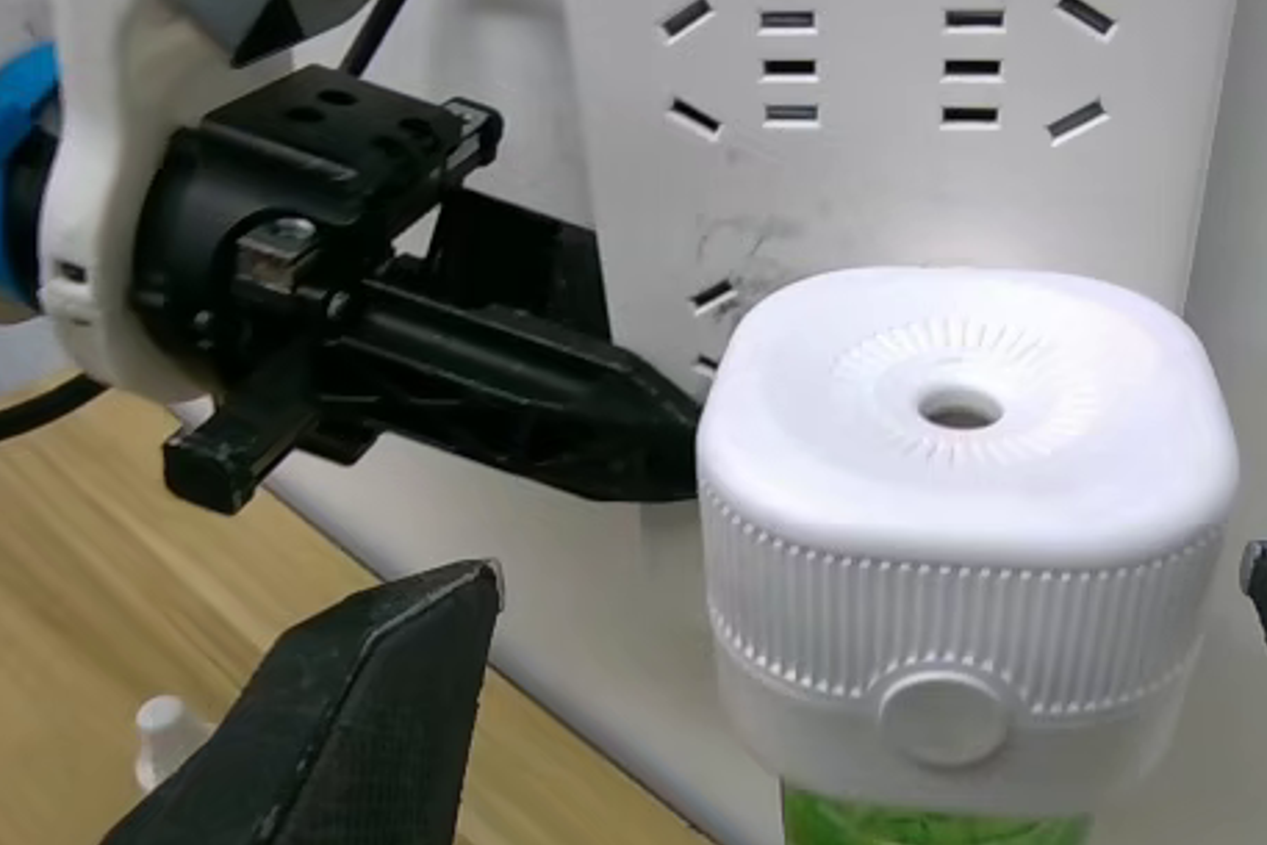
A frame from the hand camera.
Drag the white cap at (971, 472) horizontally toward the nearest side edge of the frame. Which of its sides is at the back, right or left?
left
To get the white cap at (971, 472) out of the picture by the longest sideways route, do I slide it left or right?
left
